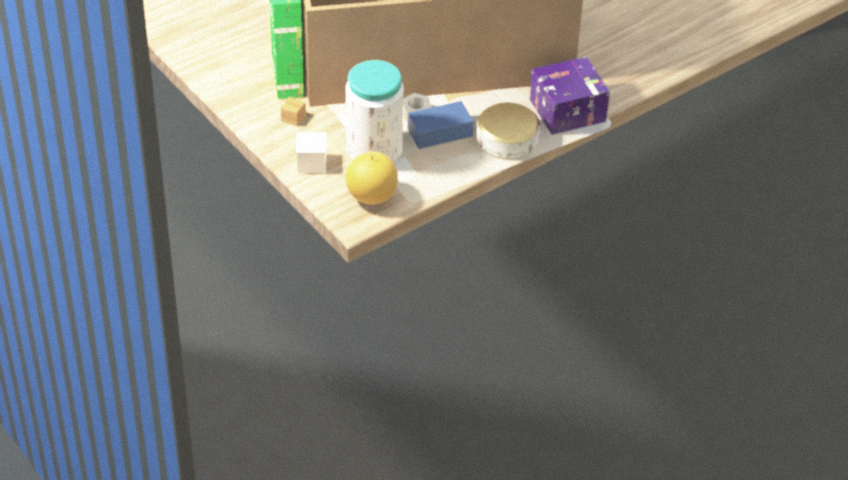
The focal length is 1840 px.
farther from viewpoint the point at <731, 83> vs the block at <293, 111> ... the point at <731, 83>
the jar at <374, 110> depth estimate ... 2.4 meters
the point at <168, 429> camera distance ... 2.4 meters
